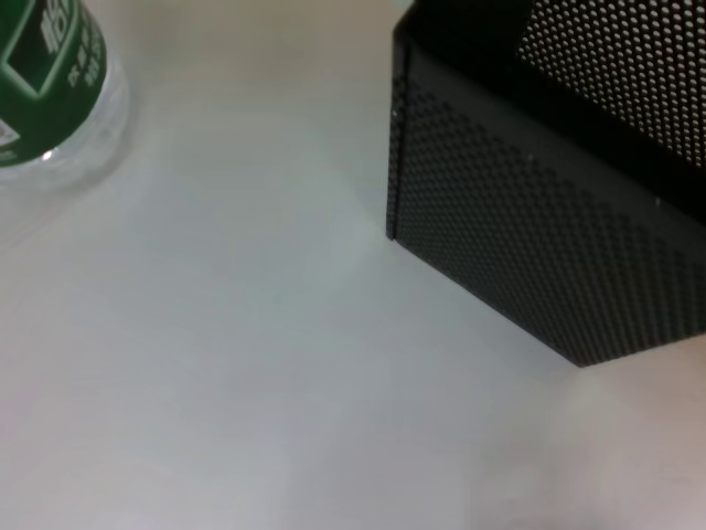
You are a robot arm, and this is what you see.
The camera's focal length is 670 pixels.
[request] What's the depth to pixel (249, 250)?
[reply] Around 209 mm.
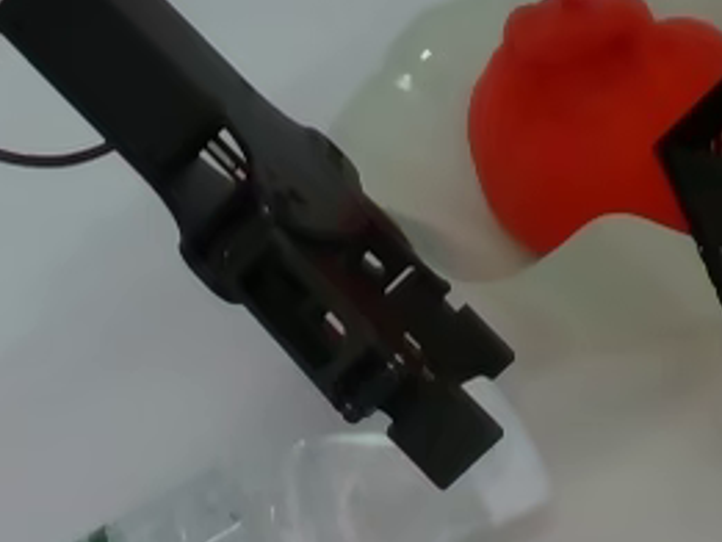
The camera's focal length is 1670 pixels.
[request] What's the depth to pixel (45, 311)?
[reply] Around 641 mm.
